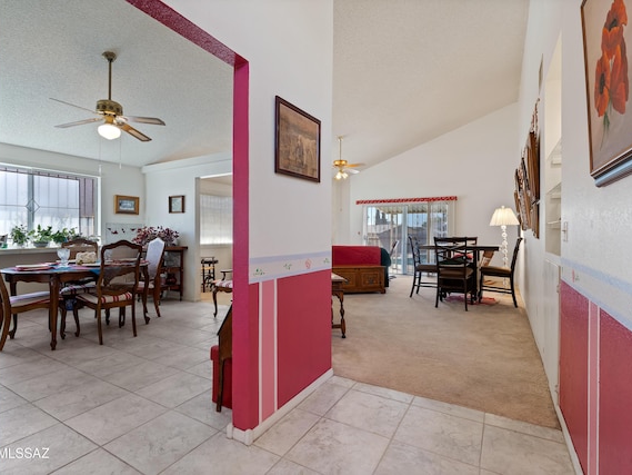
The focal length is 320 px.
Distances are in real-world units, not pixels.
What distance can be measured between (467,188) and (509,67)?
2.97 metres

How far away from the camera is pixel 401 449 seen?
5.35 feet

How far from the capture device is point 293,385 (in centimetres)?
204

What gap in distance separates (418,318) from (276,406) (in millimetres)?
2694

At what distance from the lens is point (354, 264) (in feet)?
18.4

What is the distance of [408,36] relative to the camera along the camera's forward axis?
153 inches

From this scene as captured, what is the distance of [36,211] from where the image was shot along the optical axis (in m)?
4.65

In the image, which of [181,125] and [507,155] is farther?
[507,155]

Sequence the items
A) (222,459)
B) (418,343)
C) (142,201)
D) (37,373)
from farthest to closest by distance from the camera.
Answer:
1. (142,201)
2. (418,343)
3. (37,373)
4. (222,459)

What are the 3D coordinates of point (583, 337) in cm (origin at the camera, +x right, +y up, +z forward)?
(114, -43, 140)

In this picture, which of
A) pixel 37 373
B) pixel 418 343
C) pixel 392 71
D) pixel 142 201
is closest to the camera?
pixel 37 373

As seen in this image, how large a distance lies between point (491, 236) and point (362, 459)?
7102 millimetres

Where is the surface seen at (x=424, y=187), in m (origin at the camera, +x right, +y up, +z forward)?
(2.73, 1.26, 8.19)

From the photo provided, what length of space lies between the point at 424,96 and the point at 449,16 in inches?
75.4

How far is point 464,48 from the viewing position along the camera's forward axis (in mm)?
4377

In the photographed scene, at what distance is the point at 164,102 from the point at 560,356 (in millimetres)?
4598

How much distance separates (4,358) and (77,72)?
8.96 feet

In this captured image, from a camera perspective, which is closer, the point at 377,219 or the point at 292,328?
the point at 292,328

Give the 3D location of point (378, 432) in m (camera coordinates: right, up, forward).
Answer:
(0.34, -1.06, 1.77)

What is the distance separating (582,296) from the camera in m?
1.41

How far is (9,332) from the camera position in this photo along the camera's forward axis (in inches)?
127

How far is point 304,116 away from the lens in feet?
7.02

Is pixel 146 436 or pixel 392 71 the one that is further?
pixel 392 71
